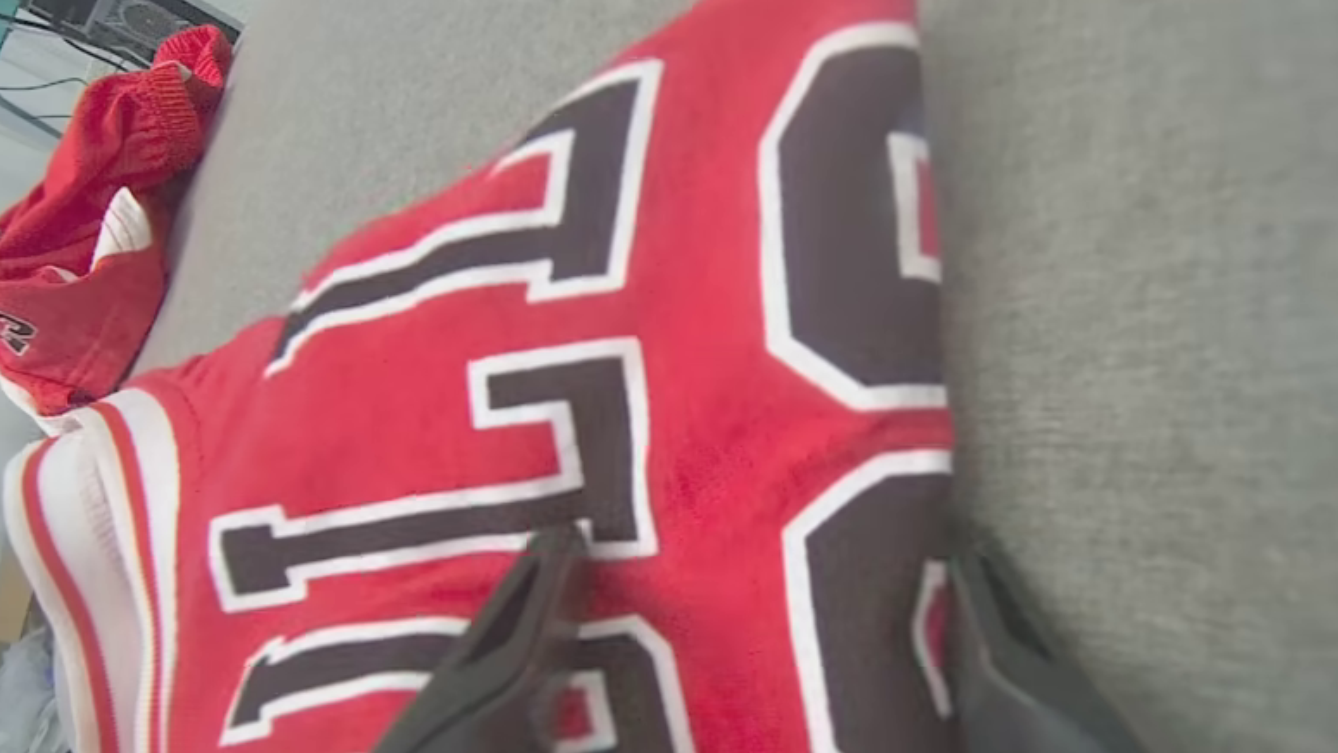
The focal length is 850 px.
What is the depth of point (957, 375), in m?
0.090
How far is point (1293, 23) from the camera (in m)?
0.078
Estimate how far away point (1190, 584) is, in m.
0.072
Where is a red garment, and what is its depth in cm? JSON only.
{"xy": [68, 268], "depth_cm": 37.5}
